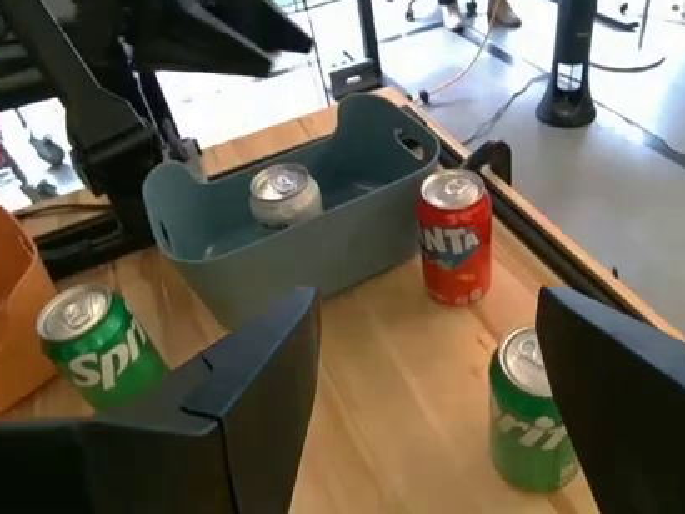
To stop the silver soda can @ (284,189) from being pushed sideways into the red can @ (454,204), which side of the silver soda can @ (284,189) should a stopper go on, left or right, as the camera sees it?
right
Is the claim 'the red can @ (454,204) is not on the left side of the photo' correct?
yes
